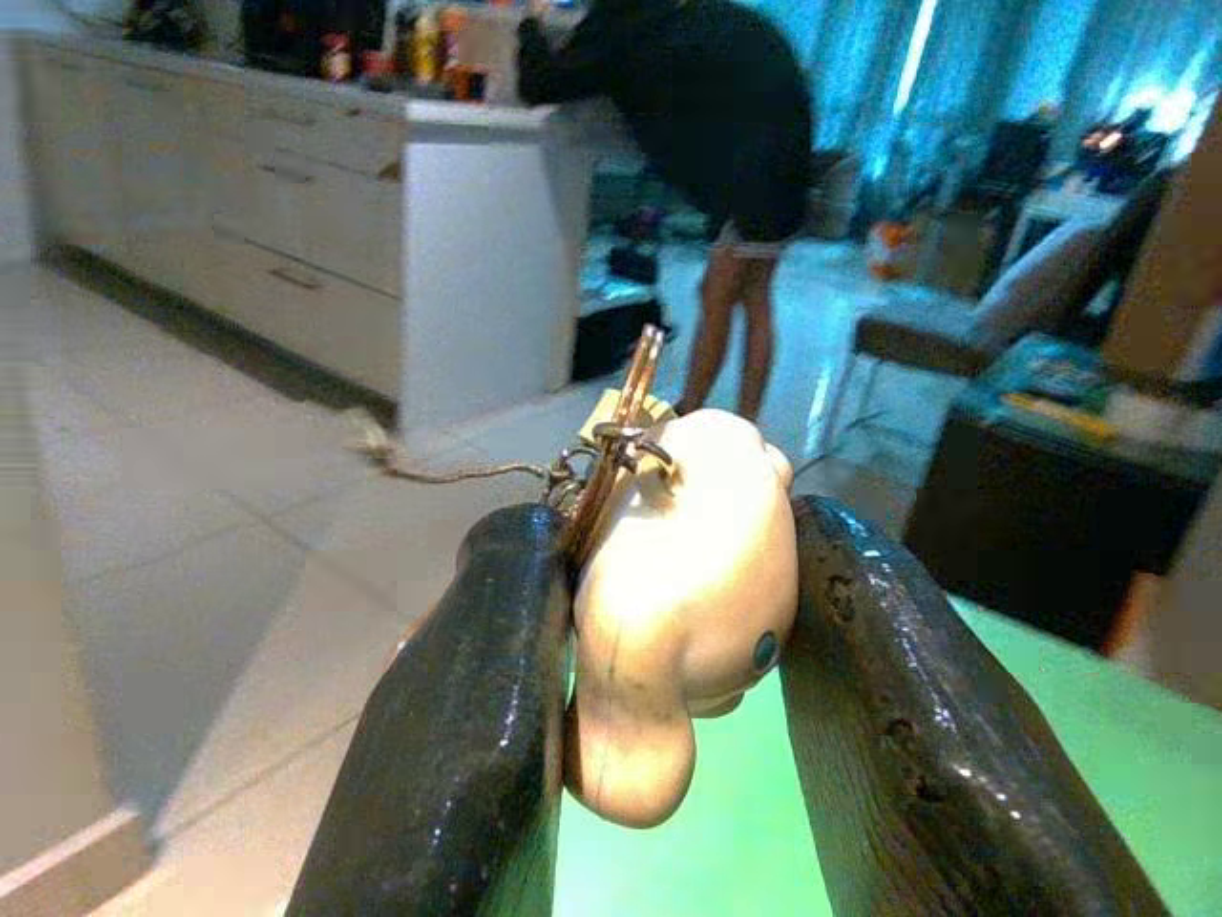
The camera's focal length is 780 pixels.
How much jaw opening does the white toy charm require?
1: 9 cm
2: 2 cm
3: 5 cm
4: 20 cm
2
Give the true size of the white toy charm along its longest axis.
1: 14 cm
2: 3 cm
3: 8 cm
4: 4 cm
4
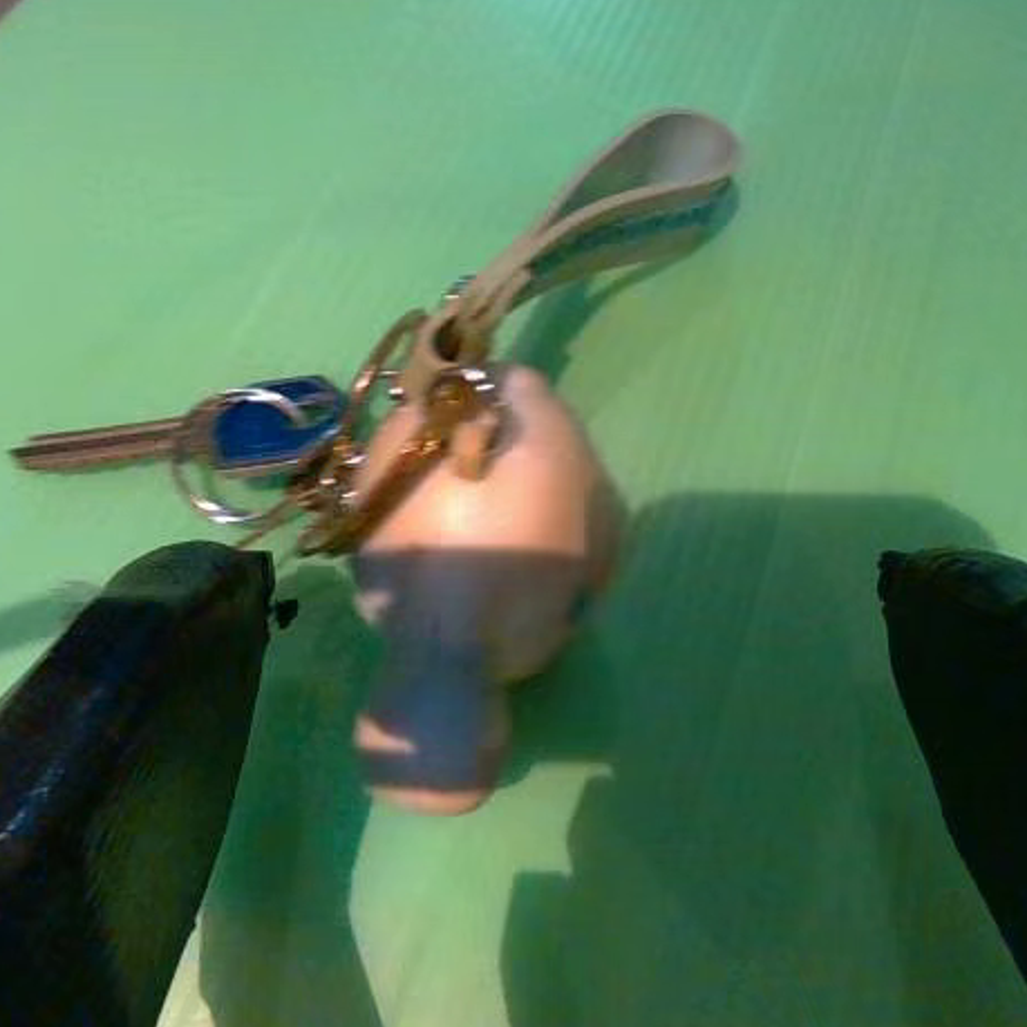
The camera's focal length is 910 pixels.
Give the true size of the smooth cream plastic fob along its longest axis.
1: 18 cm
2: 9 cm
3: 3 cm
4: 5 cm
4
